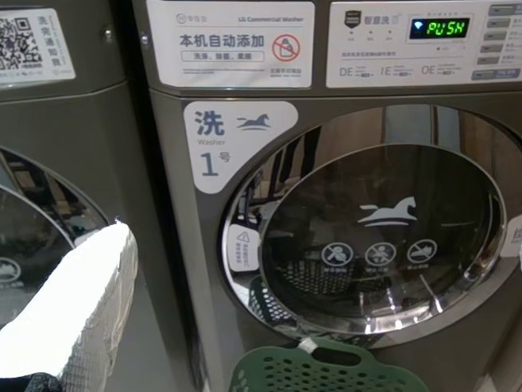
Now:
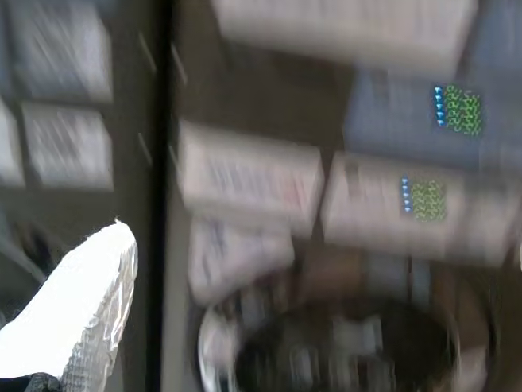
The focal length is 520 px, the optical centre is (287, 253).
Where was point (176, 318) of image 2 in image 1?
[190, 228]
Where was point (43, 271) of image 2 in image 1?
[38, 201]
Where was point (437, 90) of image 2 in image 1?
out of view
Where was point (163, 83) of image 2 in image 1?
out of view
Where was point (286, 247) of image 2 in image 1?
[290, 118]
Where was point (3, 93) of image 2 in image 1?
out of view
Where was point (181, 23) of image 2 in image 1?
out of view
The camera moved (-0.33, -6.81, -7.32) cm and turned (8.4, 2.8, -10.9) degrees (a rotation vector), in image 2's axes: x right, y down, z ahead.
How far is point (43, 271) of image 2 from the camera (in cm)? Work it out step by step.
In image 1: (38, 201)
Lens distortion: small
With the camera's turn undone = (38, 201) rotated by (-8.4, -2.8, 10.9) degrees = (16, 227)
Shift in y = 227 - 271 = -44 px
Pixels from centre = 227 - 253 = -26 px
Depth = (focal length × move down - pixels from centre × move ahead) / shift = (520 × (-6.81) - (-26) × (-7.32)) / (-44) = (-3541.2 - 190.32) / (-44) = -3731.52 / (-44) = 84.8 cm
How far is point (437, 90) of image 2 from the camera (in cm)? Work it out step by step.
In image 1: out of view, so can't triangulate
Depth by eye ≈ 62.7 cm
